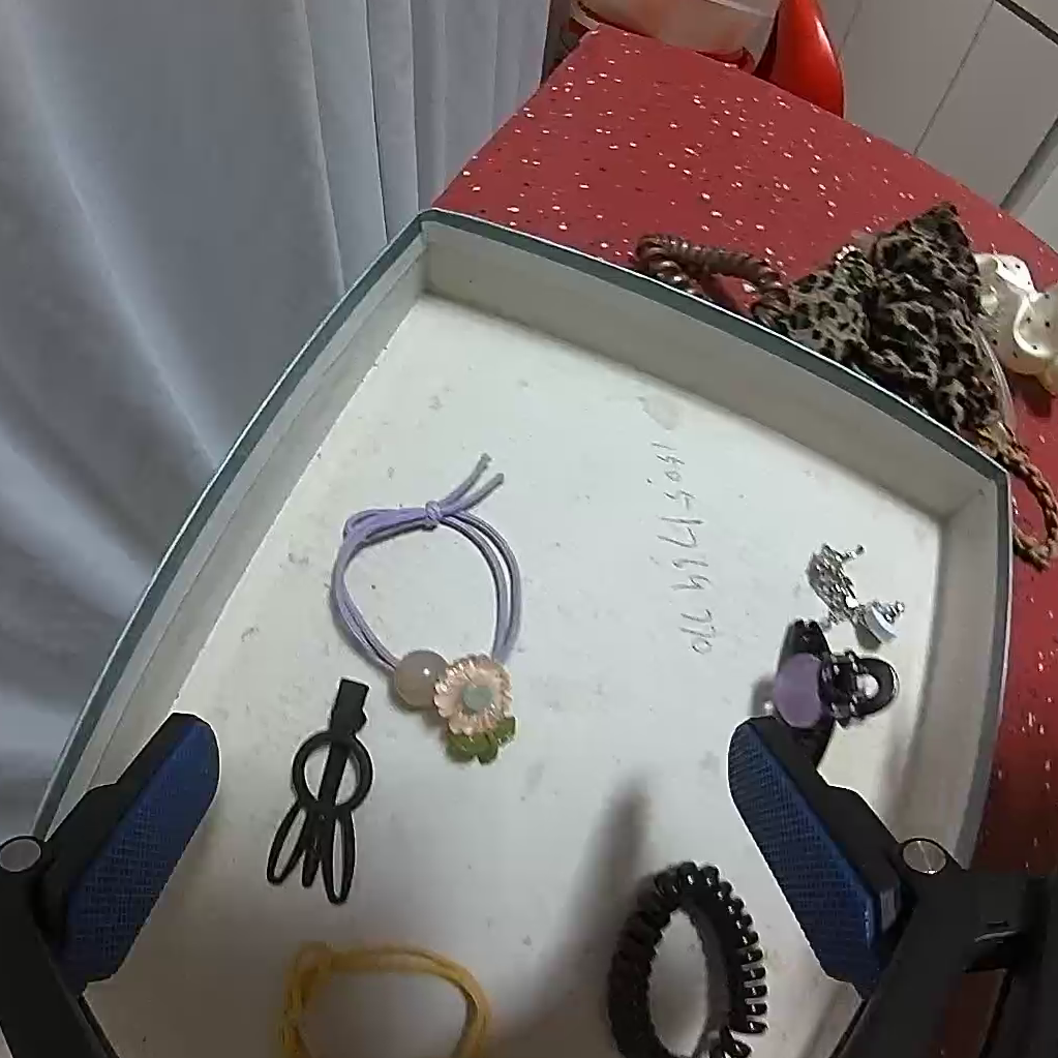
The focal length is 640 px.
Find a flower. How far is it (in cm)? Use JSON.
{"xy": [474, 689], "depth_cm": 14.6}
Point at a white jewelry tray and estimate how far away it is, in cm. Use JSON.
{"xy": [629, 409], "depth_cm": 19.0}
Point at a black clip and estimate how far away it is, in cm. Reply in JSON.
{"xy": [324, 815], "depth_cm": 14.1}
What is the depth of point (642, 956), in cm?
12.3
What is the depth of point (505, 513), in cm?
17.5
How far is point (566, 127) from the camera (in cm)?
26.4
